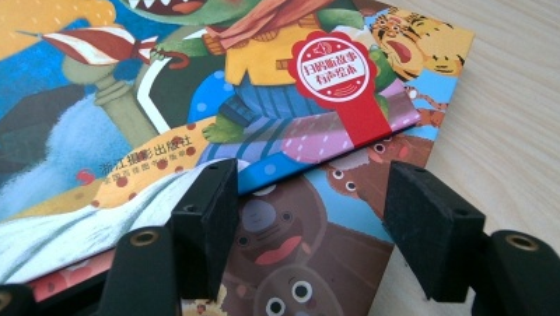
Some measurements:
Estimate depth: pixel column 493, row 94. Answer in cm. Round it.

17 cm, roughly.

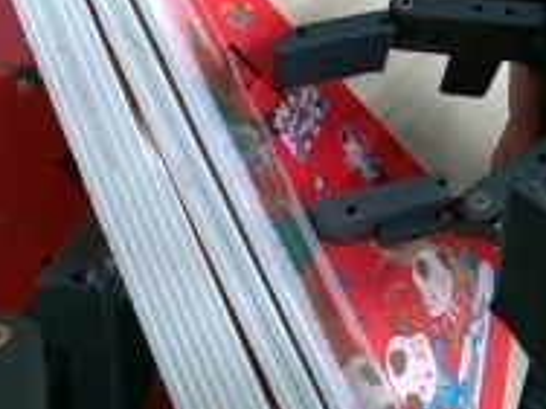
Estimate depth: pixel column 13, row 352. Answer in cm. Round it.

6 cm, roughly.

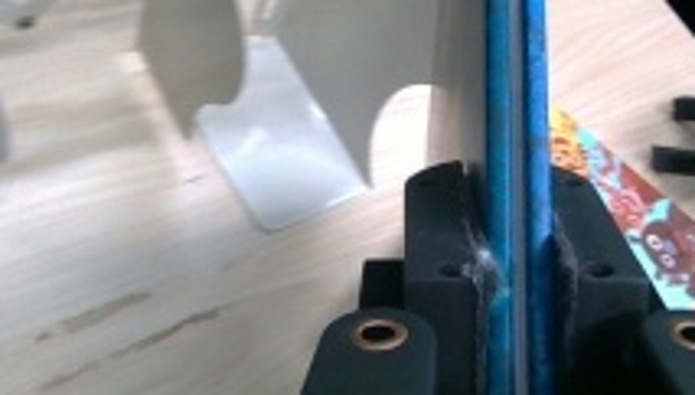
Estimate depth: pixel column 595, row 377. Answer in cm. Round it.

8 cm, roughly.

